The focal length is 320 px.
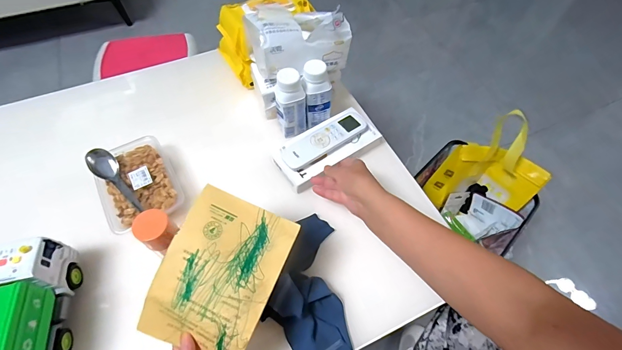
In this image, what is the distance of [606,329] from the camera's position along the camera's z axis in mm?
252

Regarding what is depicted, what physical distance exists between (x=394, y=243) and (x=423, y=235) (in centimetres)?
4.0

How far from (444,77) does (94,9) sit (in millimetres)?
1561

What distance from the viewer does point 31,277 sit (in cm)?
39.0

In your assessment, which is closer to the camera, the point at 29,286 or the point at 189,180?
the point at 29,286

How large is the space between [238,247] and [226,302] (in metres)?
0.060

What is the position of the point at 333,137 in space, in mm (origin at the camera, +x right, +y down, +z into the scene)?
(40, -66, 565)

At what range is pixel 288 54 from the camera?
52.7cm

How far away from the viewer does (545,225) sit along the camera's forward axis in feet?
3.288

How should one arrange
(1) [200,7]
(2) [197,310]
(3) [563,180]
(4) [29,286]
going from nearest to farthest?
(2) [197,310] < (4) [29,286] < (3) [563,180] < (1) [200,7]

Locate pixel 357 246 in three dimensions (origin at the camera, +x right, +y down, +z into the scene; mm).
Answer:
(73, 112, 501)

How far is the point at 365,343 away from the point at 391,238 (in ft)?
0.514

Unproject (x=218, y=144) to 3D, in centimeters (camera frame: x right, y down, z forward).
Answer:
(-18.7, -6.1, 64.1)

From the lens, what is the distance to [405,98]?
4.140 feet

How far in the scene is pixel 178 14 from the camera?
5.873ft

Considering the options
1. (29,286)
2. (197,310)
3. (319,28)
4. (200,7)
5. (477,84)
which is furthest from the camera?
(200,7)

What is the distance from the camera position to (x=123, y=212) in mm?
512

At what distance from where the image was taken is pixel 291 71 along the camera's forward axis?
1.710 ft

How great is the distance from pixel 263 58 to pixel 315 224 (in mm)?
288

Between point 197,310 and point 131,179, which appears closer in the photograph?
point 197,310

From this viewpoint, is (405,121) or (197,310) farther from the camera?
(405,121)

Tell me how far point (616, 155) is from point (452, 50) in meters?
0.718

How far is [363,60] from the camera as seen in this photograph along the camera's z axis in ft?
4.387
